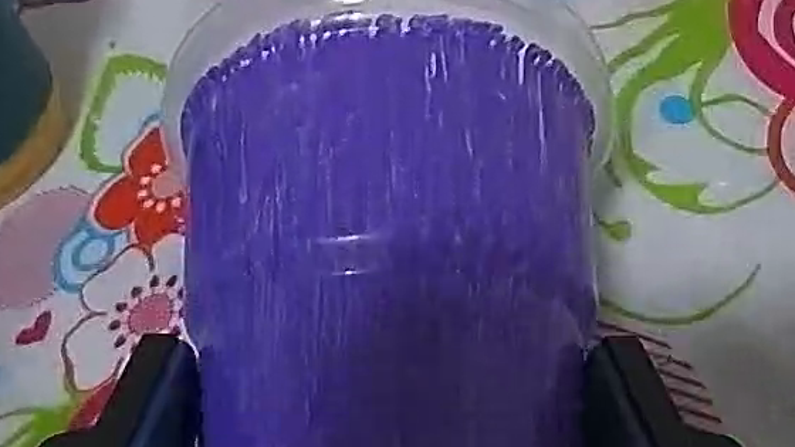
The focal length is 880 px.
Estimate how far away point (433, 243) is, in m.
0.106
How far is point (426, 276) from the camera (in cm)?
10.4
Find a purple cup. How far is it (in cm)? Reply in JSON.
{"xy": [389, 300], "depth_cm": 10.2}
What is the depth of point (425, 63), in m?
0.117
